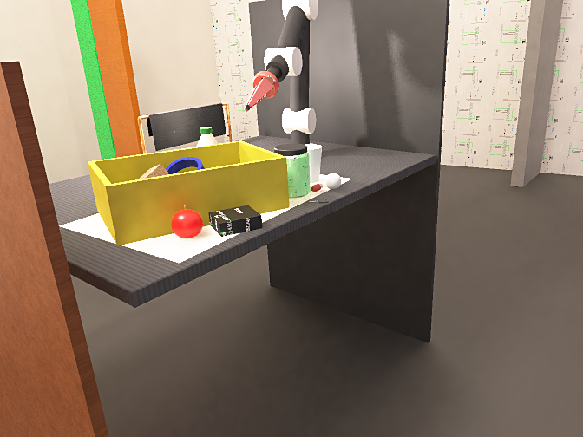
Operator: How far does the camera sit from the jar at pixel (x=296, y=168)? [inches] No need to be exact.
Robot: The depth is 45 inches.
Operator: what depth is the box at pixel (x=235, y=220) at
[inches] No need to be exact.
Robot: Roughly 37 inches.
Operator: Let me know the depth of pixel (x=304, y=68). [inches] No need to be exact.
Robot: Looks like 60 inches.
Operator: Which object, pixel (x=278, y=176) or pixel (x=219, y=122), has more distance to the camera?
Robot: Pixel (x=219, y=122) is farther.
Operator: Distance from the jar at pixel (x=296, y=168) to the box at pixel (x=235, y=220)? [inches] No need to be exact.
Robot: 10 inches
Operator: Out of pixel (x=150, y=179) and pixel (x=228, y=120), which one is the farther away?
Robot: It would be pixel (x=228, y=120).
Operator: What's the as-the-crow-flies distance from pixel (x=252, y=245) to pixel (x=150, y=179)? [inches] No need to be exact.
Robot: 9 inches
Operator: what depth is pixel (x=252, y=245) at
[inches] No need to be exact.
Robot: I'd estimate 37 inches.
